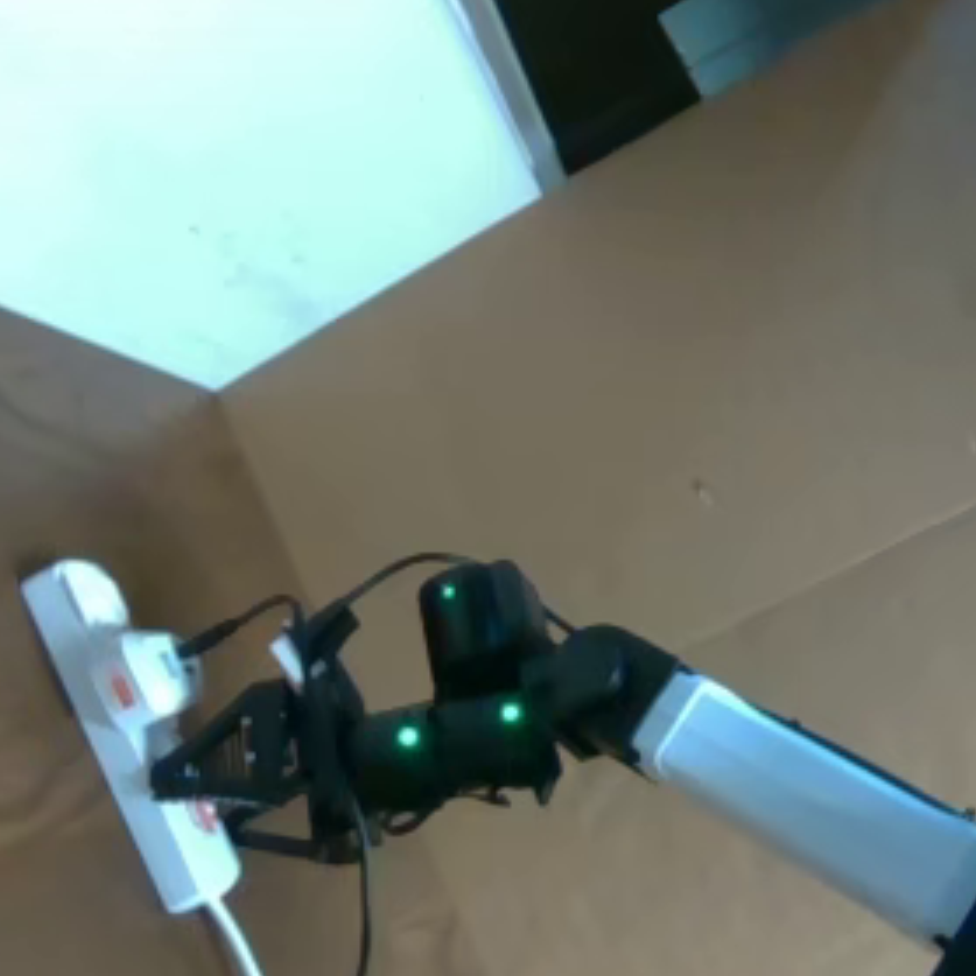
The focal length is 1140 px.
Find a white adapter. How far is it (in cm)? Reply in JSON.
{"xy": [120, 669], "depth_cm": 61.2}
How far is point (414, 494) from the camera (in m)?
1.035
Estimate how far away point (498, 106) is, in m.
0.828
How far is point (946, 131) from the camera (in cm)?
90.3
